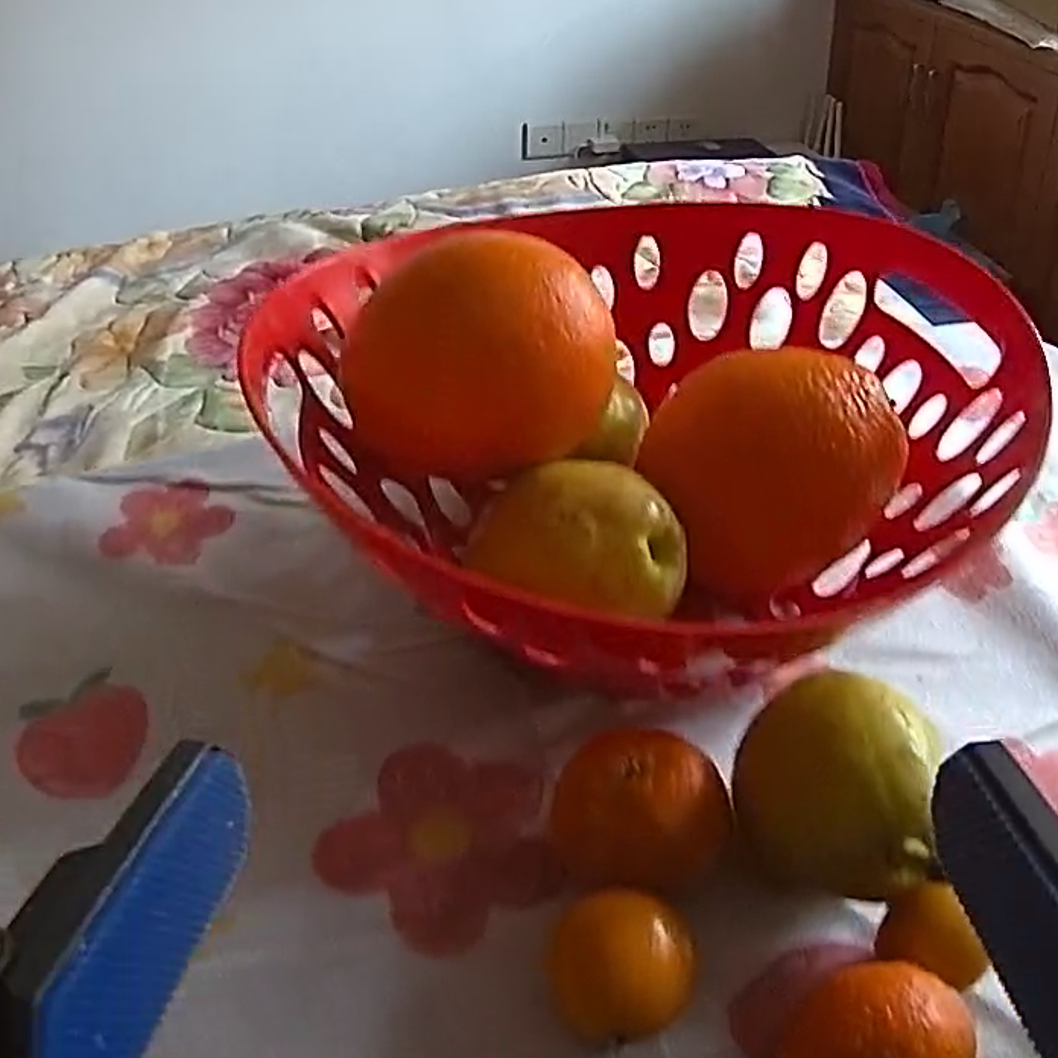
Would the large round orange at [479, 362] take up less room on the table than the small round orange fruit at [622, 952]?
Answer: No.
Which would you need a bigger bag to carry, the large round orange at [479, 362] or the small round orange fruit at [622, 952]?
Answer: The large round orange.
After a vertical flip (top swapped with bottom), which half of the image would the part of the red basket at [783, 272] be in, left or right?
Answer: Right.
